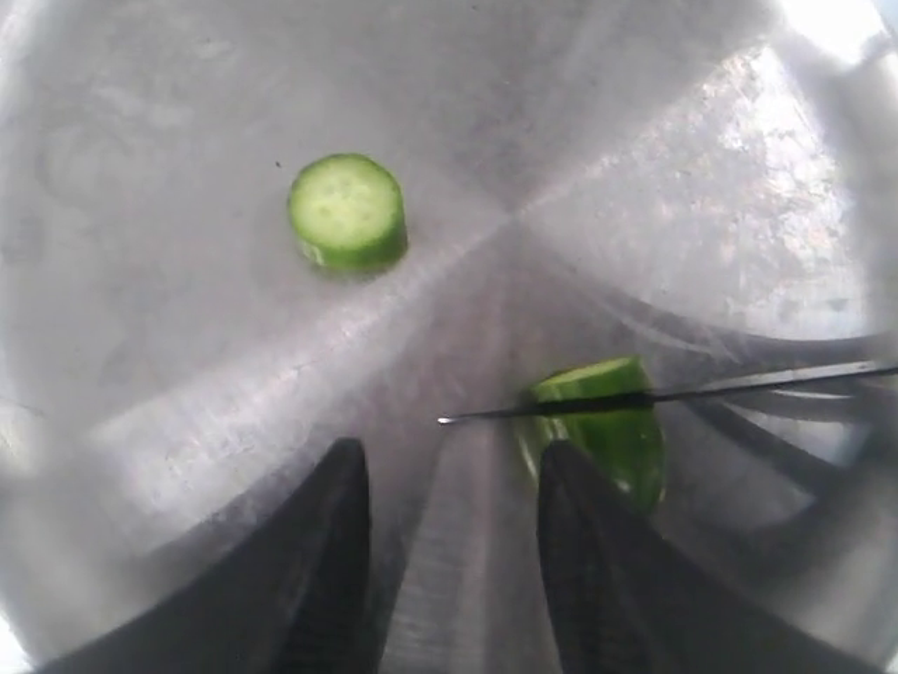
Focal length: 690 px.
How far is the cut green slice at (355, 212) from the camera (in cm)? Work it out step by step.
Actual size ≈ 2.4 cm
Opposite edges: (290, 219), (403, 207)
Apparent size = √((403 − 290)² + (219 − 207)²) = 114 px
Distance from the camera = focal length × actual size ÷ apparent size = 690 × 2.4 ÷ 114 = 14.5 cm
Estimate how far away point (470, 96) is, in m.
0.179
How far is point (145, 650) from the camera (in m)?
0.062
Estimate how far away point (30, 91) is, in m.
0.150
